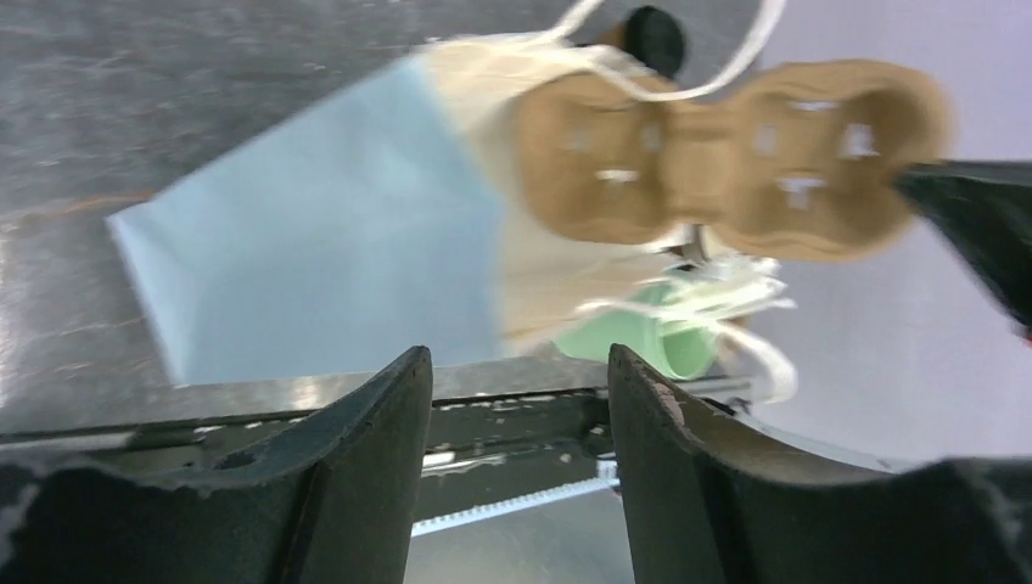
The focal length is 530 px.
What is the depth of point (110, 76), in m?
0.356
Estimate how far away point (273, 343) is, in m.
0.327
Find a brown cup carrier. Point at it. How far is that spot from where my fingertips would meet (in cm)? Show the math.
Where the fingertips would meet: pixel (517, 359), depth ~ 14.9 cm
Brown cup carrier: pixel (768, 164), depth ~ 27.2 cm
Forward = object depth - fingertip depth = 27.2 - 14.9 = 12.3 cm
Right of the fingertips ~ 12.9 cm
Down from the fingertips ~ -8.6 cm
Total distance = sqrt(forward**2 + right**2 + down**2) = sqrt(12.3**2 + 12.9**2 + (-8.6)**2) = 19.8 cm
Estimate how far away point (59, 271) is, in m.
0.345
